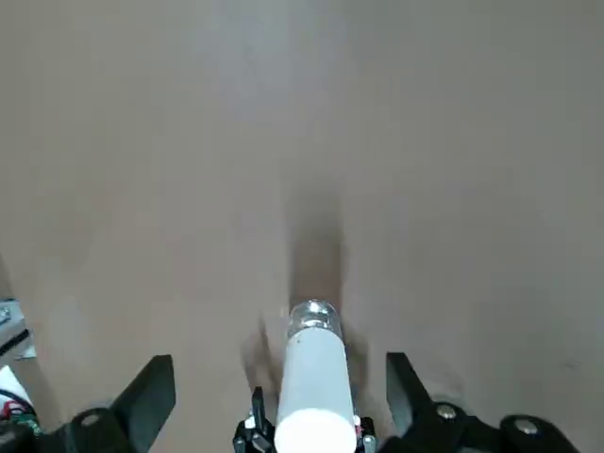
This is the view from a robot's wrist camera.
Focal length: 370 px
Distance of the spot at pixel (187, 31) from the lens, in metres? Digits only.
0.352
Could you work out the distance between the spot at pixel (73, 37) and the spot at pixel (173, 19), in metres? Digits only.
0.102
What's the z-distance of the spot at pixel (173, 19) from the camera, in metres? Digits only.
0.350
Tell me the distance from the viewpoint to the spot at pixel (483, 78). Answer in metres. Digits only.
0.356
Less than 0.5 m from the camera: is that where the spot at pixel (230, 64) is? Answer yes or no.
Yes.
